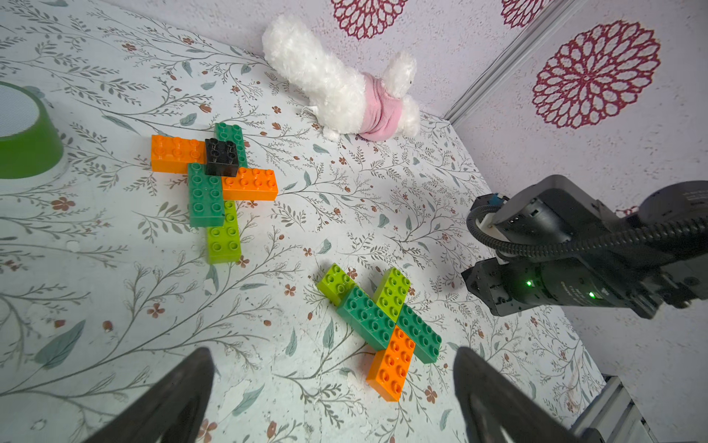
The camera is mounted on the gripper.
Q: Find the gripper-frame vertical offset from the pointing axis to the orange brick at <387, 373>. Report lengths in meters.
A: down 0.162 meters
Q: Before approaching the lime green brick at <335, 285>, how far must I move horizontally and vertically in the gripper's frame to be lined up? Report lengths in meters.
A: left 0.002 meters, down 0.116 meters
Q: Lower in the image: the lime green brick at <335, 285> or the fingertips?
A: the fingertips
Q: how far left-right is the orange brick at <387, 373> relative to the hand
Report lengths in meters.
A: right 0.053 meters
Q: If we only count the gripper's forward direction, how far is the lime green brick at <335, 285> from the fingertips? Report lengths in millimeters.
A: 173 millimeters
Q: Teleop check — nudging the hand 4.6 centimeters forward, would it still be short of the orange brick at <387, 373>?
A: yes
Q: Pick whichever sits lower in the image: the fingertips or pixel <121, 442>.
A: pixel <121, 442>
